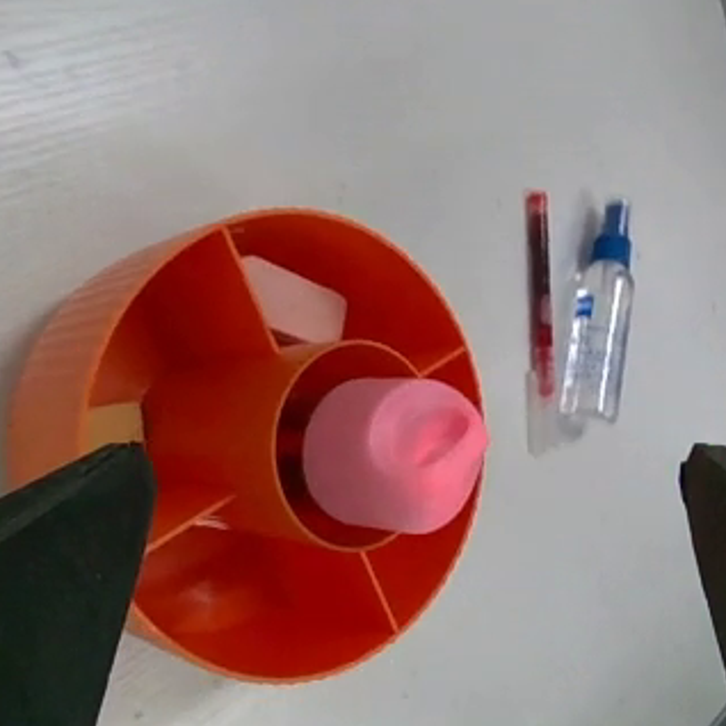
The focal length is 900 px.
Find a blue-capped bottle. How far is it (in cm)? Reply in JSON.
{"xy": [606, 288], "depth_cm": 50.0}
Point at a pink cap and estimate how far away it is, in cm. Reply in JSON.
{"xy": [391, 444], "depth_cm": 23.1}
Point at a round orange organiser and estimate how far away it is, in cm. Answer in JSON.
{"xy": [259, 590], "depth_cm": 33.0}
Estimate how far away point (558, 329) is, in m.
0.504
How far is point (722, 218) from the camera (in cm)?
62.9
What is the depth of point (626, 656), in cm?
53.4
